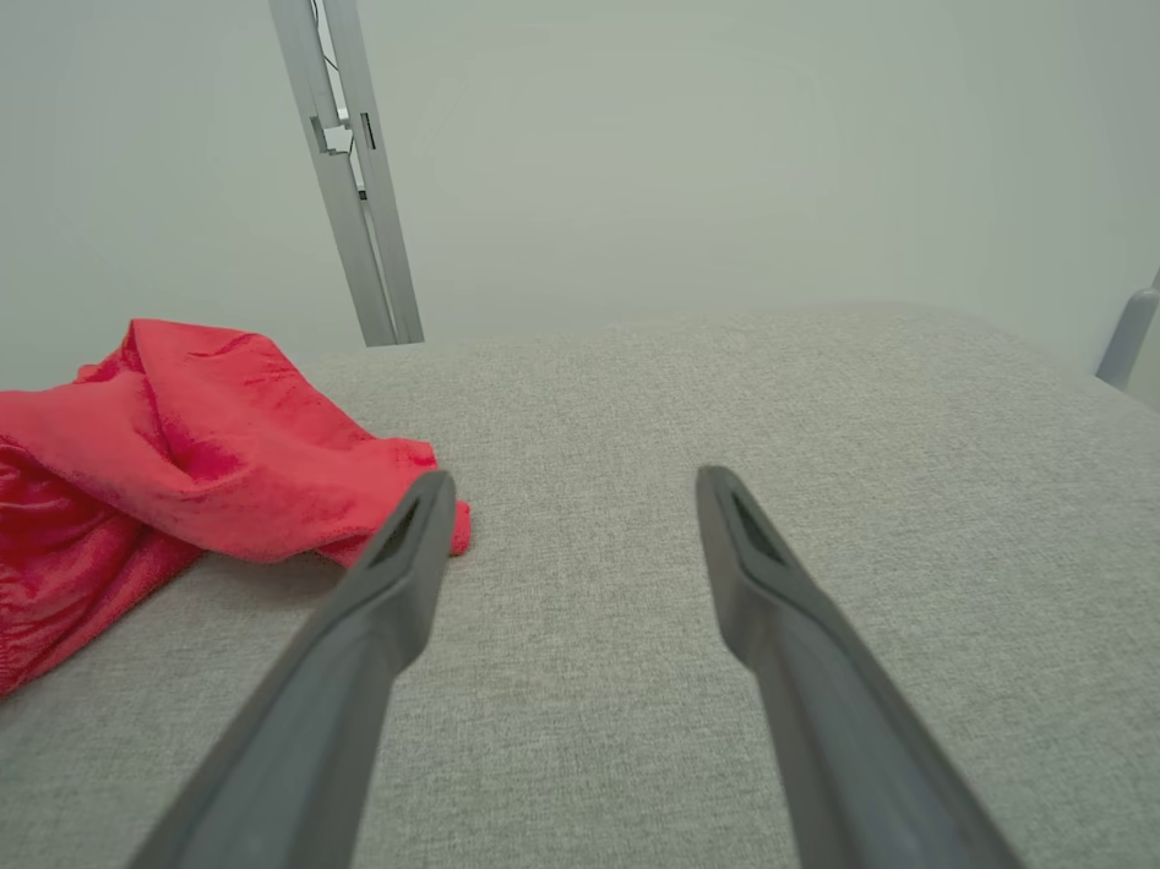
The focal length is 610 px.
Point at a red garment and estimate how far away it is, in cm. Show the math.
Position in the image: (185, 454)
Edges: (30, 392), (116, 619)
Apparent size = √((116 − 30)² + (619 − 392)²) = 243 px
True size ≈ 9.5 cm
Distance = focal length × true size / apparent size = 610 × 9.5 / 243 = 23.8 cm
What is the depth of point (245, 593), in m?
0.24
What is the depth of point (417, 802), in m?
0.18
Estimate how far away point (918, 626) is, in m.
0.21
